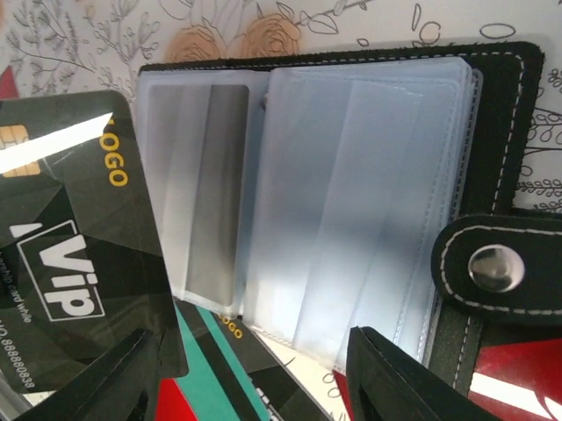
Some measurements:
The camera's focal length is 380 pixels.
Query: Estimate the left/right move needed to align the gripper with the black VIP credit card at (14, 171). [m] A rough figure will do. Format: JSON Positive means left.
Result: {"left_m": 0.05}
